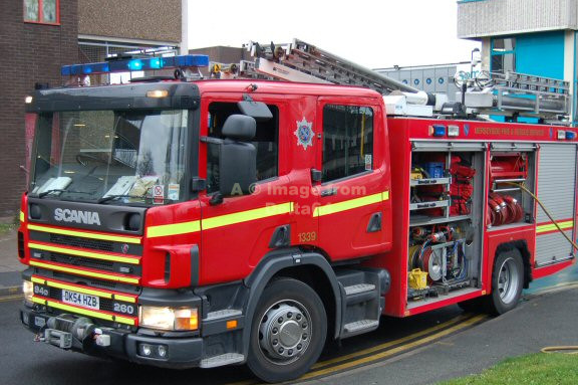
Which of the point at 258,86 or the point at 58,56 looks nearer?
the point at 258,86

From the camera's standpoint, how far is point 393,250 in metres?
8.23

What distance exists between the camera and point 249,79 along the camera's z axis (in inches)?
271

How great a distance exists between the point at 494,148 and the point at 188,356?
5254 mm

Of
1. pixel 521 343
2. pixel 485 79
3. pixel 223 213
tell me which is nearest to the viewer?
pixel 223 213

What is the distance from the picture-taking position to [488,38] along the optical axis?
34748mm

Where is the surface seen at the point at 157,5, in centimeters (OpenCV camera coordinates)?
(-398, -562, 2319)

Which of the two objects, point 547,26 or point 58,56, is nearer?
point 58,56

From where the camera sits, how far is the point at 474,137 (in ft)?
30.3

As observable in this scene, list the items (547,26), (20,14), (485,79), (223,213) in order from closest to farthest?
1. (223,213)
2. (485,79)
3. (20,14)
4. (547,26)

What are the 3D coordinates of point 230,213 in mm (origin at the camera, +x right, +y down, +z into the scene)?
(-494, 178, 6459)

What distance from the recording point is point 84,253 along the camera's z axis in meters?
6.49

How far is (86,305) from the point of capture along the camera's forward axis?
6571 millimetres

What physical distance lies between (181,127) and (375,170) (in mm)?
2429

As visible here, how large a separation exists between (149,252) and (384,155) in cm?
298

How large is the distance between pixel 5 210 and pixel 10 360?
41.5 ft

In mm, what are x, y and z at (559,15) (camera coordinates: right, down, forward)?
(11193, -7310, 31628)

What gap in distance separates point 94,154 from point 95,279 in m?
1.09

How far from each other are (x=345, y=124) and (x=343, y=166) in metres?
0.43

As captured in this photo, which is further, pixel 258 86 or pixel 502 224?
pixel 502 224

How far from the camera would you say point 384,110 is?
8072 mm

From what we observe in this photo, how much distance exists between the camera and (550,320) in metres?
9.75

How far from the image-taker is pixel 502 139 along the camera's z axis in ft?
32.2
